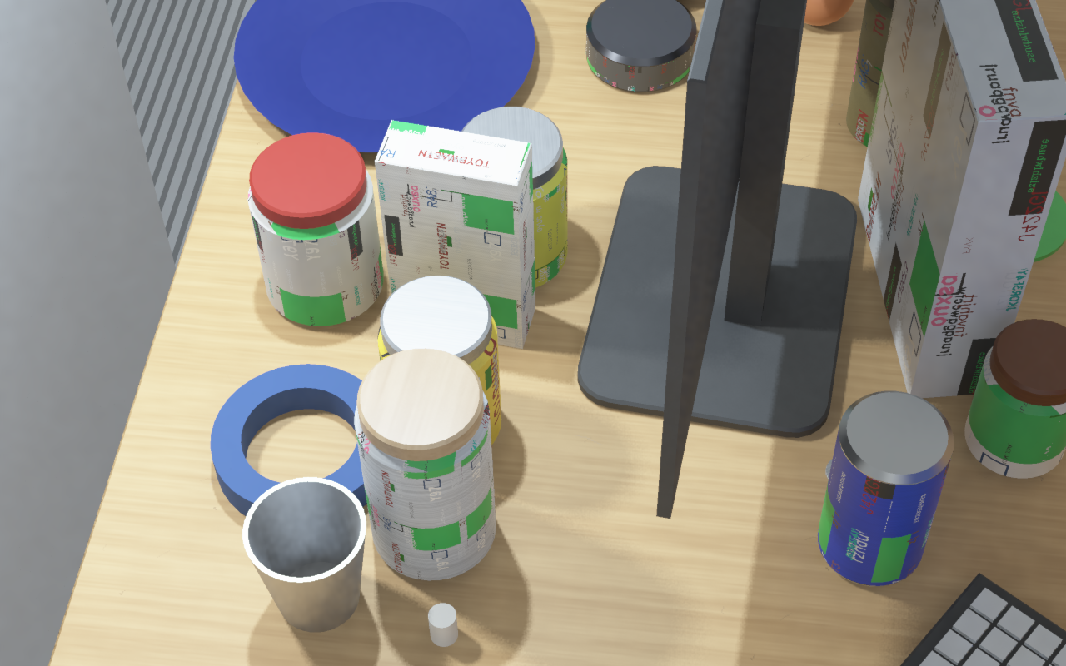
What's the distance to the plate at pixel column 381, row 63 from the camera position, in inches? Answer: Around 56 inches
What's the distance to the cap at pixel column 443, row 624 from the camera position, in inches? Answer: Around 43 inches
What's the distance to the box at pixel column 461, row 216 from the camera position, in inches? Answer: Around 45 inches
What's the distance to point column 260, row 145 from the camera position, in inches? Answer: Around 54 inches
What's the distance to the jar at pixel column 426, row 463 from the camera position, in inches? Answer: Around 40 inches
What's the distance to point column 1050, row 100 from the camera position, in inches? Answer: Around 40 inches
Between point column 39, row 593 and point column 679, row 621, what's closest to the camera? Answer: Point column 679, row 621
